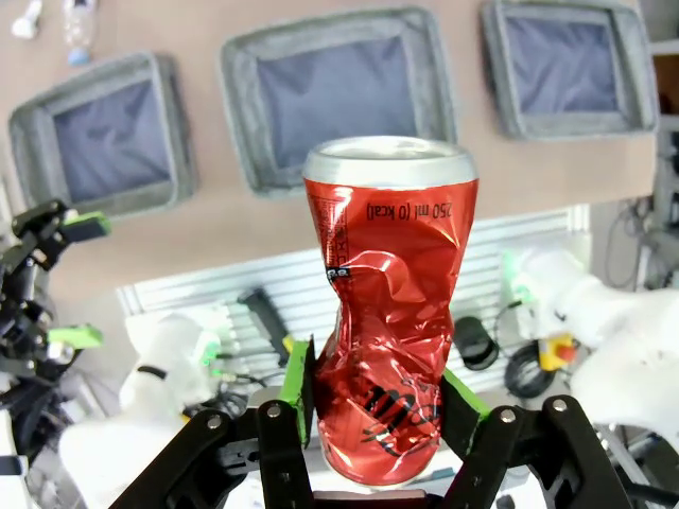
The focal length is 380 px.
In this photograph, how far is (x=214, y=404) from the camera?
0.85m

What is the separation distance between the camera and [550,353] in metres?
0.79

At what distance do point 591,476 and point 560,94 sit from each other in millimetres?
619

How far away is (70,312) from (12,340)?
1.77 meters

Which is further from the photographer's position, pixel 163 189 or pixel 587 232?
pixel 587 232

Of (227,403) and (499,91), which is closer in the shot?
(499,91)

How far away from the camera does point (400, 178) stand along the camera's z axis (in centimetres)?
9.0

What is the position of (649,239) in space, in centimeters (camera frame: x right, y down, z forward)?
(155.1, -12.6, 149.8)

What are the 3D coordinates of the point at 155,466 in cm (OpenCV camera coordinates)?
(-4.7, 5.2, 8.4)

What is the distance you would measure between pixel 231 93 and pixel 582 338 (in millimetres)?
679

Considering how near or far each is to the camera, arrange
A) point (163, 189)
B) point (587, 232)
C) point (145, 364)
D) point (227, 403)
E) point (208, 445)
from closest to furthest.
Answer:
point (208, 445) → point (163, 189) → point (145, 364) → point (587, 232) → point (227, 403)

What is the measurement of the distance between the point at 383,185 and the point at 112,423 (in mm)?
598

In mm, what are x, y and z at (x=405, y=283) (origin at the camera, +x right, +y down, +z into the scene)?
(18, 5, 103)

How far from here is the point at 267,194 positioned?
498 mm

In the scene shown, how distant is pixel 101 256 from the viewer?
59.1 centimetres

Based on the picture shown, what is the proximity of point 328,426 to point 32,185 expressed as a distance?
0.63 m

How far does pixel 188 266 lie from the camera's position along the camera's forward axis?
1.985 ft

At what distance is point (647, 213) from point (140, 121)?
2.10m

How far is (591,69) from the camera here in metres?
0.49

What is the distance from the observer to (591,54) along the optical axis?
482 mm

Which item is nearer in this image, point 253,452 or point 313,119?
point 253,452

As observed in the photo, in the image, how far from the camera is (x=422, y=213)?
0.09 meters

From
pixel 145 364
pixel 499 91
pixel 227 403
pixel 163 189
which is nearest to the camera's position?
pixel 499 91
